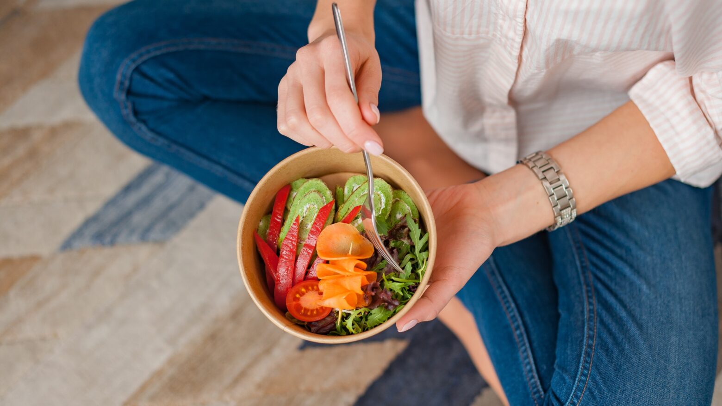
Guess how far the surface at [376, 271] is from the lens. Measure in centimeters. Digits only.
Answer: 47.7
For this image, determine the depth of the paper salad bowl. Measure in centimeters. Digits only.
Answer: 51.4
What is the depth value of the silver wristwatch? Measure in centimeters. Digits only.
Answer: 54.1
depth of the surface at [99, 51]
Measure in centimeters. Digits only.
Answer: 64.0
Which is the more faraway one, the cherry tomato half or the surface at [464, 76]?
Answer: surface at [464, 76]
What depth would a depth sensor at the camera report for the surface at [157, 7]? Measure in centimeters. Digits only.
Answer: 65.8
